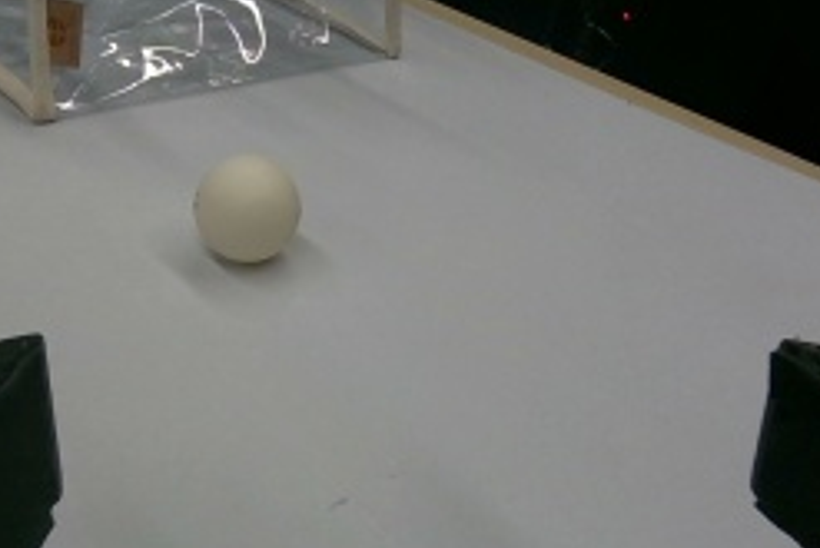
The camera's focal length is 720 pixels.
**Find the true width of the smooth cream-white ball at <244, 200>. I need it in millimetres.**
about 39 mm

**what depth is the smooth cream-white ball at <244, 200> at
I need it in millimetres.**
about 258 mm

